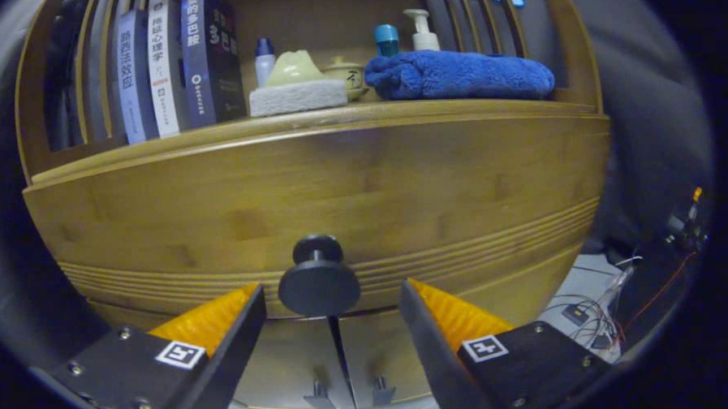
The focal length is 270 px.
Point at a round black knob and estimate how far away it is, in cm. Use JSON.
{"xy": [316, 301], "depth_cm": 11.4}
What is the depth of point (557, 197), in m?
0.147
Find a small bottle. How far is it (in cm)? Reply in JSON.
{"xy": [263, 52], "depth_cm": 34.2}
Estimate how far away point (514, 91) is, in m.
0.181
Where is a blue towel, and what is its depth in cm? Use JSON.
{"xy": [421, 74], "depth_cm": 18.6}
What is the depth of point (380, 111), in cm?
13.1
